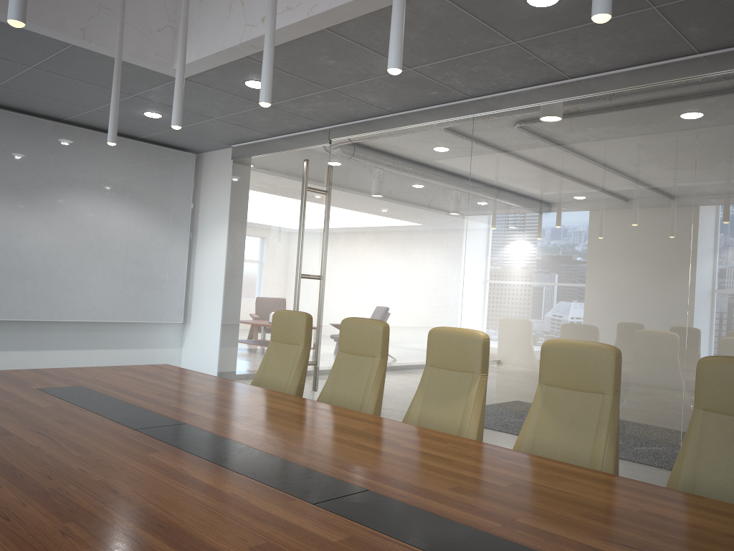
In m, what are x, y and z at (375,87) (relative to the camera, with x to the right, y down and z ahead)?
(0.08, -1.75, 5.95)

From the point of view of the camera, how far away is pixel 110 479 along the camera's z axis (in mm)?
2144

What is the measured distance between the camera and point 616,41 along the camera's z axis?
15.0 ft

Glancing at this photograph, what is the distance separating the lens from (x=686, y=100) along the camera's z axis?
4762 mm

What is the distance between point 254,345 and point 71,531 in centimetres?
657

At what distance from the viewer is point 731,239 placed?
4492 millimetres

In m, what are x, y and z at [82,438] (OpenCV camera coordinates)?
(-1.19, 0.68, 2.65)

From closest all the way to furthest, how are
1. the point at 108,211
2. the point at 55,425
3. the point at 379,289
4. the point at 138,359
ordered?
1. the point at 55,425
2. the point at 379,289
3. the point at 108,211
4. the point at 138,359

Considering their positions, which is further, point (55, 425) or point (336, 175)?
point (336, 175)

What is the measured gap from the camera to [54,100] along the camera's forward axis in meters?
7.11

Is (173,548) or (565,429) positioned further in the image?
(565,429)

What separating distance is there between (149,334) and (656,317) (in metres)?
6.84

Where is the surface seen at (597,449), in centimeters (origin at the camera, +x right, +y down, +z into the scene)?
(115, 87, 317)

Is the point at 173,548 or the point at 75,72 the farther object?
the point at 75,72

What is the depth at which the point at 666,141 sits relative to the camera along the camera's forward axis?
484cm

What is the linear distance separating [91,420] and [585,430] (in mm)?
2431

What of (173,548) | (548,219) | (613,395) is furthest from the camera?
(548,219)

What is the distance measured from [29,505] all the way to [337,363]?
2.82 m

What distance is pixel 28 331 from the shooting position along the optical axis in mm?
7926

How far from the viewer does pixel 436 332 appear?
13.2 ft

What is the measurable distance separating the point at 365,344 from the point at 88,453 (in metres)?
2.25

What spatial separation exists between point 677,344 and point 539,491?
289 cm

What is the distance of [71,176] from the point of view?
8.05 meters
